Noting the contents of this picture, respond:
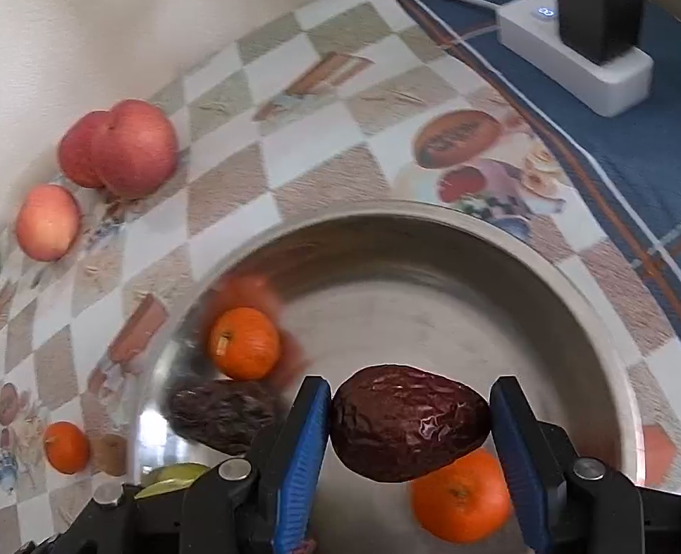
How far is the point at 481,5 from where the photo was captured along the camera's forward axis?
0.286 m

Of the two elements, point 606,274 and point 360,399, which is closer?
point 360,399

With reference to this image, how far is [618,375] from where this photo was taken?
0.413ft

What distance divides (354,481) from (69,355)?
0.240 meters

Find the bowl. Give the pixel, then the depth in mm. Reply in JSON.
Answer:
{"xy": [579, 306], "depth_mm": 142}

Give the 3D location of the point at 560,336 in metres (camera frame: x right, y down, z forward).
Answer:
(0.084, 0.023, 0.150)

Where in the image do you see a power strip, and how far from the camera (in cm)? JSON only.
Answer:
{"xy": [578, 57], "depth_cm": 20.3}

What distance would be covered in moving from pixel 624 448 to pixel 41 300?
0.431 meters

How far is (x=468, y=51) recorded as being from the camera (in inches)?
10.71

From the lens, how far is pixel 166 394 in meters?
0.208

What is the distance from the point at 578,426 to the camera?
14.0 centimetres

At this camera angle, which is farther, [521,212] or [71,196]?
[71,196]

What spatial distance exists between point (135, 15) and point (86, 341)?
0.310 m

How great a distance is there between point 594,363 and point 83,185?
0.425m

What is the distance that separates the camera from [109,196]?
36.2 centimetres

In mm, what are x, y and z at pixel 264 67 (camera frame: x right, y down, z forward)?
(-72, -182, 346)

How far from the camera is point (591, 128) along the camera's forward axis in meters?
0.206

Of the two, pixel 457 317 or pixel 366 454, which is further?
pixel 457 317

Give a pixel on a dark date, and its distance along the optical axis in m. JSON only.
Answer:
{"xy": [409, 431], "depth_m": 0.096}

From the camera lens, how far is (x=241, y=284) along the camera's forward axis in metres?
0.217
